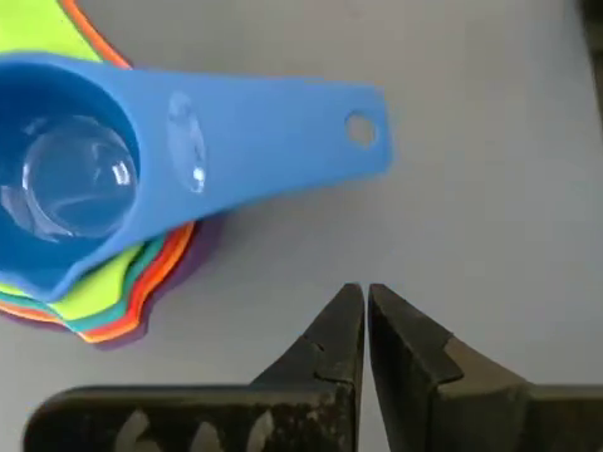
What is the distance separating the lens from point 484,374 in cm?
5.8

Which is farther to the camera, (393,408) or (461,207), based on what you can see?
(461,207)

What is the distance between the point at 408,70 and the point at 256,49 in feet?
0.238

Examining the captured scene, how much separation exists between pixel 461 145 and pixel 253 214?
4.11 inches

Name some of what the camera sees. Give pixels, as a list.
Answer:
- blue handle [287, 113]

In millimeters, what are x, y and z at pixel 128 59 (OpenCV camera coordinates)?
(-80, -77, 194)

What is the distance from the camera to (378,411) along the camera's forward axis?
18.8cm

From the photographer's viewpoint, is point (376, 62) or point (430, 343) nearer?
point (430, 343)

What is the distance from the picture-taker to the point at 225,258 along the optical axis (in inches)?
7.57

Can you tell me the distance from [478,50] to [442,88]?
26 mm

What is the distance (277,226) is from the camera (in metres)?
0.192

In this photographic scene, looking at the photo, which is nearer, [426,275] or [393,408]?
[393,408]

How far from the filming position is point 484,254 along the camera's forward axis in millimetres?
189

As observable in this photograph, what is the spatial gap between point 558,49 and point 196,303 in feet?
0.697

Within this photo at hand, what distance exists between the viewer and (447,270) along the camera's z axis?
0.621 feet

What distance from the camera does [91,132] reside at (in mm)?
137

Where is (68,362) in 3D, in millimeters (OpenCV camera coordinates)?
(-107, 63, 193)

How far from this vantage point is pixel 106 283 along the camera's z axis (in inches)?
5.16
